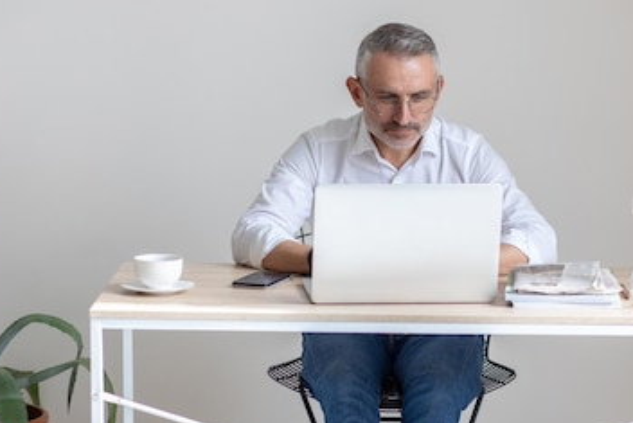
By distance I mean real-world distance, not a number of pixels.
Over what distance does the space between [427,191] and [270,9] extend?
4.59 feet

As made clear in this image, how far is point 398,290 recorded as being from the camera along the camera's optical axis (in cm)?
326

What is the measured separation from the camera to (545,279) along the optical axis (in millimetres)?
3276

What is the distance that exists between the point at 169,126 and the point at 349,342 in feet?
3.81

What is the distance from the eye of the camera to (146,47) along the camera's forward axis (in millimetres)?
4504

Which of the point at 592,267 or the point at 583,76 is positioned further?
the point at 583,76

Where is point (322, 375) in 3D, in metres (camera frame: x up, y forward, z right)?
(-0.34, 3.54, 0.01)

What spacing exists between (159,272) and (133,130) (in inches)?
49.5

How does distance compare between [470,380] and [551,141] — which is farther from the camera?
[551,141]

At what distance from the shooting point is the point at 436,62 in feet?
12.1

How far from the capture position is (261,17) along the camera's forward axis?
14.7 ft

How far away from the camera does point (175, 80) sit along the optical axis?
4.51m

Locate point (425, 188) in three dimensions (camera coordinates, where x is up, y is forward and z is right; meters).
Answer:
(0.04, 3.20, 0.21)

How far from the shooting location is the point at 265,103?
14.8 feet

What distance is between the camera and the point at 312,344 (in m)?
3.62

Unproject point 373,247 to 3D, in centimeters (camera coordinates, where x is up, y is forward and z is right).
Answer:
(-7, 322, 11)

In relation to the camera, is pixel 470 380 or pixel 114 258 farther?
pixel 114 258

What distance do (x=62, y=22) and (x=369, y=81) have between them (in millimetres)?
1145

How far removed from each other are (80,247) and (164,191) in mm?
277

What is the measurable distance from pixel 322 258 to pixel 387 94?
0.59 metres

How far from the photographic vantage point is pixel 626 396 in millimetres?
4549
